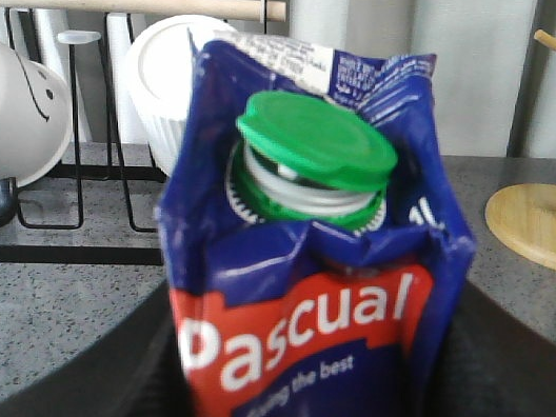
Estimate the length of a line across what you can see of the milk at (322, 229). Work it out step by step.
True size ≈ 4.5 cm
Edge pixels: (158, 229), (469, 229)
Size in the image = 469 - 158 = 311 px
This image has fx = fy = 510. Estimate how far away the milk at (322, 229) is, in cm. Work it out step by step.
Distance = focal length · true size / size in the image = 510 · 4.5 / 311 = 7.4 cm
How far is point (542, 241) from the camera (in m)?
0.411
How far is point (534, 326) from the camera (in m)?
0.345
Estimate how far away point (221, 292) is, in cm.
6.9
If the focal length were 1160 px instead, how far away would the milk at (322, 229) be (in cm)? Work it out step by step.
Distance = focal length · true size / size in the image = 1160 · 4.5 / 311 = 16.8 cm
